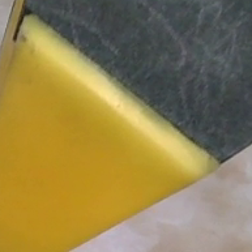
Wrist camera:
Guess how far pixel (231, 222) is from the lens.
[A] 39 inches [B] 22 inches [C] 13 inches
[C] 13 inches
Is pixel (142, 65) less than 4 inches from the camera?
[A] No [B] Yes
[B] Yes
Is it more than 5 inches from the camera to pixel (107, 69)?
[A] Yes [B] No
[B] No
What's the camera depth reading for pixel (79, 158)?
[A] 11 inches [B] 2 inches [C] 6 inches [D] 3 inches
[D] 3 inches
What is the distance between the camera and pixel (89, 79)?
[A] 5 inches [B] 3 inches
[B] 3 inches
